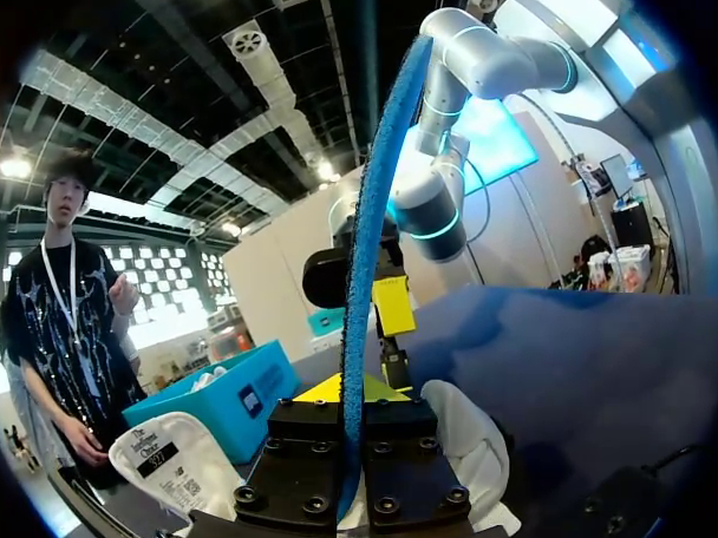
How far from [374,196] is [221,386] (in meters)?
0.397

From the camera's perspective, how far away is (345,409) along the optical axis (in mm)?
74

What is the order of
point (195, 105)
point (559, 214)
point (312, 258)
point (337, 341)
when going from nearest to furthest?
point (312, 258) → point (337, 341) → point (559, 214) → point (195, 105)

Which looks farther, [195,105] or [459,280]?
[195,105]

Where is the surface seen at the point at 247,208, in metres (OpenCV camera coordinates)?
(-3.223, -1.794, 6.604)

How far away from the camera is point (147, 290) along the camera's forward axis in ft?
17.019

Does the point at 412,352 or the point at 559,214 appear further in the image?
the point at 559,214

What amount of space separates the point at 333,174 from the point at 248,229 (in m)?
3.120

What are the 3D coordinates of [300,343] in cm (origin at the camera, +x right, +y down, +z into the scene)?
(-58.3, 74.7, 237.1)

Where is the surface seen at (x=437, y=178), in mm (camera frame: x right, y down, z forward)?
(125, -145, 367)

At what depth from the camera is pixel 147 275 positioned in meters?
5.316

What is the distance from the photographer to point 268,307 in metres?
2.431

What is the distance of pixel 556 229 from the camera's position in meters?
1.949

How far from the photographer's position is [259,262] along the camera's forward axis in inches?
95.48

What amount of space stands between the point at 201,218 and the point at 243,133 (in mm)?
3372

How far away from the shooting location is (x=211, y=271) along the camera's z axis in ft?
22.385

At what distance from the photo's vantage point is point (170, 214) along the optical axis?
494.3 centimetres

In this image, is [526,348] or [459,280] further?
[459,280]

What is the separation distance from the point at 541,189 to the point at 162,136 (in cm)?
562.7

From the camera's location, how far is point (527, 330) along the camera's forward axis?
0.338 metres

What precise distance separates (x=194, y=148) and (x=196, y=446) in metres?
5.227

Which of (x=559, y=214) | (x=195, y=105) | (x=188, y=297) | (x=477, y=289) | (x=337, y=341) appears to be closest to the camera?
(x=477, y=289)

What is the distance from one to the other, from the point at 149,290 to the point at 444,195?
25.830 feet
